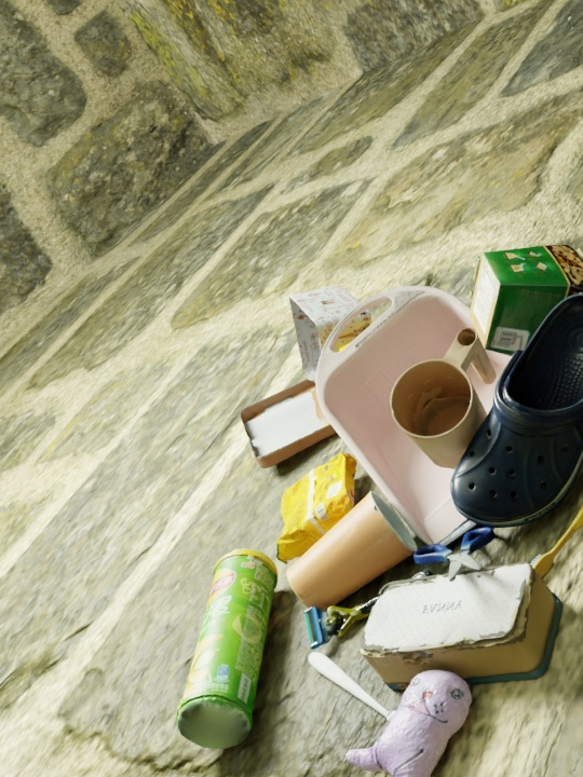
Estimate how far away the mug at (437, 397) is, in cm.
101.0
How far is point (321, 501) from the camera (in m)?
1.138
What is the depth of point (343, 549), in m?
0.984
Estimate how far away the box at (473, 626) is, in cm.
86.0
